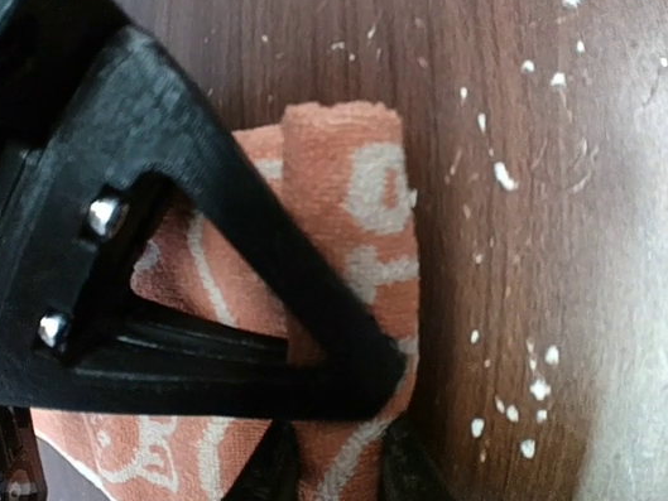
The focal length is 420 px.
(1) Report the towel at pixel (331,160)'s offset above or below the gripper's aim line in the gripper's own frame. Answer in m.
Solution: 0.063 up
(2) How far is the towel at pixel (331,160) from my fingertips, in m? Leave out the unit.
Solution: 0.064
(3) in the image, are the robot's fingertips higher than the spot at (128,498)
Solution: yes
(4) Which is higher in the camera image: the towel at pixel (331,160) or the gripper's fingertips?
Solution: the towel at pixel (331,160)
